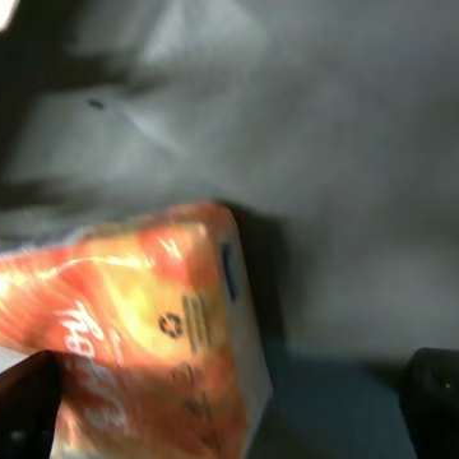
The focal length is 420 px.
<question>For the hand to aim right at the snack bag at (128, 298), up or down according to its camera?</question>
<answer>To line up on the snack bag, the camera view shows the gripper should go up.</answer>
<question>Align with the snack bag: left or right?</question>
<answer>From the hand's current position, the snack bag is to the left.</answer>
